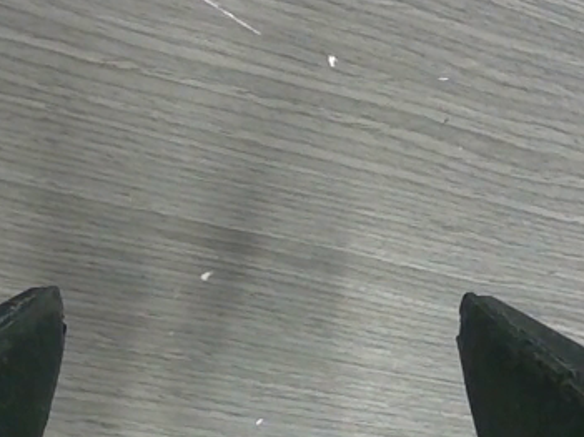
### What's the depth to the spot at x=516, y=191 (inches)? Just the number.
9

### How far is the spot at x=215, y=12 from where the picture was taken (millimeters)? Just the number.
203

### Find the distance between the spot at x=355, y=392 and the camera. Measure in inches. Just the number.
9

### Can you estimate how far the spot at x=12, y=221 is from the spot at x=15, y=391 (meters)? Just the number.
0.08

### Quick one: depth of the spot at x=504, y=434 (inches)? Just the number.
5

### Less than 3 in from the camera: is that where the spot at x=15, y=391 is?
no

